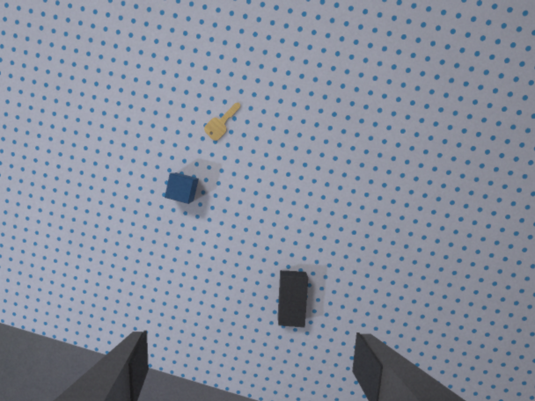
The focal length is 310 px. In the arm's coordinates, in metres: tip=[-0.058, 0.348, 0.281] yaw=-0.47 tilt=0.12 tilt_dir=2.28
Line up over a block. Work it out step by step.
Block: at (181, 187)
Going straight down, the gripper lands at: (259, 221)
Error right in the image ≈ -0.089 m
Error up in the image ≈ 0.041 m
Image right, in the arm's axes = (cos(yaw), sin(yaw)) = (cos(-0.47), sin(-0.47)) = (0.892, -0.453)
Image up, in the arm's axes = (-sin(yaw), cos(yaw)) = (0.453, 0.892)
Move = error right × image right + error up × image up = -0.089 × (0.892, -0.453) + 0.041 × (0.453, 0.892) = (-0.061, 0.077) m
New position = tip + move = (-0.058, 0.348) + (-0.061, 0.077) = (-0.119, 0.425) m
Distance to move = √((-0.061)² + 0.077²) = 0.098 m
Lined up before moving (within 0.02 m)? 0.098 ≥ 0.02, so no
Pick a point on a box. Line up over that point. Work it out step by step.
Box: at (292, 298)
Going straight down, the gripper lands at: (259, 221)
Error right in the image ≈ 0.043 m
Error up in the image ≈ -0.088 m
Image right, in the arm's axes = (cos(yaw), sin(yaw)) = (cos(-0.47), sin(-0.47)) = (0.892, -0.453)
Image up, in the arm's axes = (-sin(yaw), cos(yaw)) = (0.453, 0.892)
Move = error right × image right + error up × image up = 0.043 × (0.892, -0.453) + (-0.088) × (0.453, 0.892) = (-0.002, -0.098) m
New position = tip + move = (-0.058, 0.348) + (-0.002, -0.098) = (-0.060, 0.250) m
Distance to move = √((-0.002)² + (-0.098)²) = 0.098 m
Lined up before moving (within 0.02 m)? 0.098 ≥ 0.02, so no
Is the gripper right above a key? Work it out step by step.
Key: at (219, 124)
Going straight down, the gripper lands at: (259, 221)
Error right in the image ≈ -0.050 m
Error up in the image ≈ 0.115 m
Image right, in the arm's axes = (cos(yaw), sin(yaw)) = (cos(-0.47), sin(-0.47)) = (0.892, -0.453)
Image up, in the arm's axes = (-sin(yaw), cos(yaw)) = (0.453, 0.892)
Move = error right × image right + error up × image up = -0.050 × (0.892, -0.453) + 0.115 × (0.453, 0.892) = (0.007, 0.125) m
New position = tip + move = (-0.058, 0.348) + (0.007, 0.125) = (-0.051, 0.473) m
Distance to move = √(0.007² + 0.125²) = 0.125 m
Lined up (within 0.02 m)? 0.125 ≥ 0.02, so no
